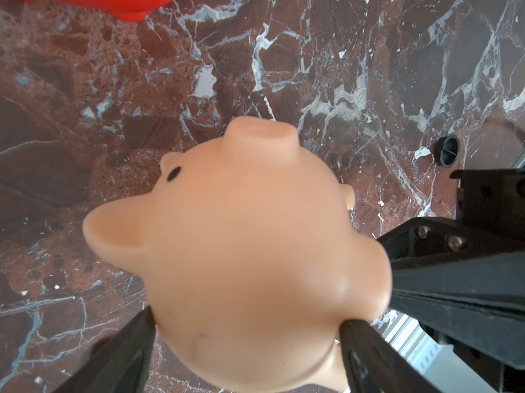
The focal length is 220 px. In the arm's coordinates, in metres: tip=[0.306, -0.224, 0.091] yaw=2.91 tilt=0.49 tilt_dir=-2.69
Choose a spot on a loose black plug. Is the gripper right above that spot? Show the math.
Loose black plug: at (448, 150)
Going straight down, the gripper lands at: (246, 320)
Gap right in the picture ≈ 0.281 m
Gap up in the picture ≈ 0.071 m
Picture right, in the arm's axes = (cos(yaw), sin(yaw)) = (cos(2.91), sin(2.91)) = (-0.973, 0.230)
Picture up, in the arm's axes = (-sin(yaw), cos(yaw)) = (-0.230, -0.973)
Move = gap right * picture right + gap up * picture up = 0.281 * (-0.973, 0.230) + 0.071 * (-0.230, -0.973) = (-0.290, -0.004) m
New position = tip + move = (0.306, -0.224) + (-0.290, -0.004) = (0.016, -0.228) m
Distance to move = sqrt((-0.290)^2 + (-0.004)^2) = 0.290 m
Lined up (within 0.02 m)? 0.290 >= 0.02, so no
